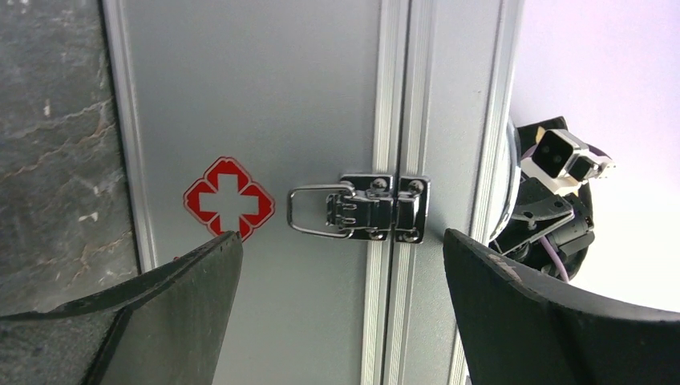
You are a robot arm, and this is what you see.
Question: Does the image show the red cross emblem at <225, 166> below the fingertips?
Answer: no

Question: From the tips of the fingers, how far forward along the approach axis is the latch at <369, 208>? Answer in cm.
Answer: 0.6

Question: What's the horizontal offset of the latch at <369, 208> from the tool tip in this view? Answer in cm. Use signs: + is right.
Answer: +1.2

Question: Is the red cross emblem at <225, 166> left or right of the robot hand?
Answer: left

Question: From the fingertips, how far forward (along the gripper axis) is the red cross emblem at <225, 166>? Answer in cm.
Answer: 2.2

